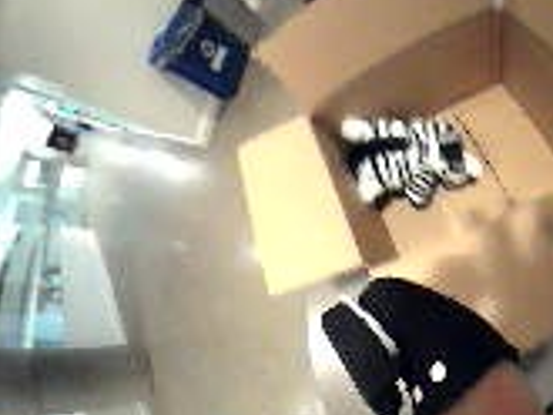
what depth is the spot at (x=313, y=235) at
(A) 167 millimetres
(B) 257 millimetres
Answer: (B)
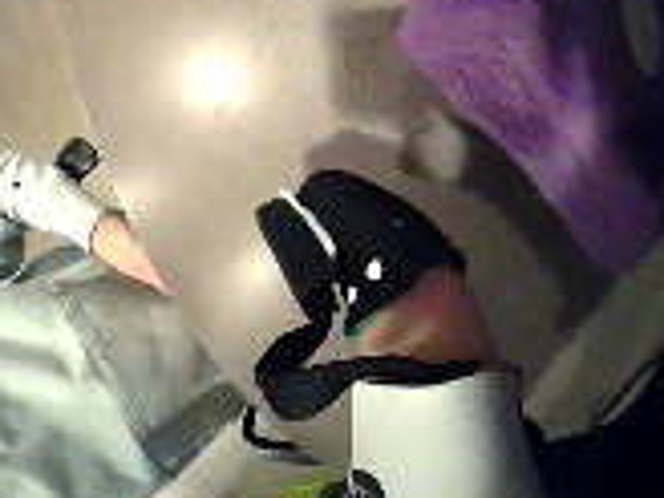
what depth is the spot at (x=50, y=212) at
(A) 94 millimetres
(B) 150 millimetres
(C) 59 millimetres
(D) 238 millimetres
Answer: (D)
